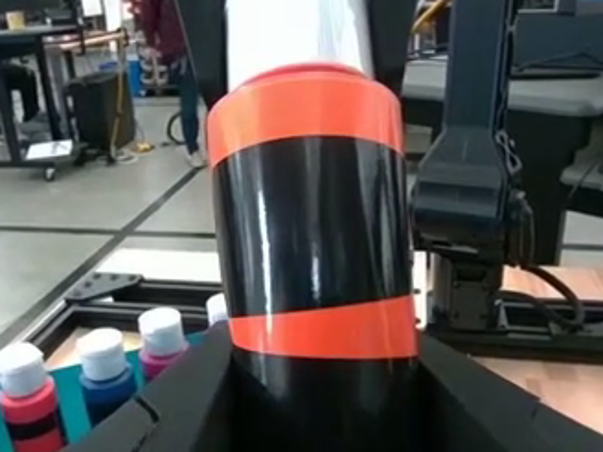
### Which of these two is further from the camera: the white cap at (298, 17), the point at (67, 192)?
I'd go with the point at (67, 192).

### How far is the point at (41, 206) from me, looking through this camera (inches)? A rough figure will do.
Roughly 134 inches.

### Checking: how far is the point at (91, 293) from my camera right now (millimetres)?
Somewhere near 587 millimetres.

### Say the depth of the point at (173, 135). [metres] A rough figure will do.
It's about 4.76 metres away.

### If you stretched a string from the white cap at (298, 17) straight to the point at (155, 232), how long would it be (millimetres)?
My estimate is 3008 millimetres.

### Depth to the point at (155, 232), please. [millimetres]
That's 3008 millimetres.

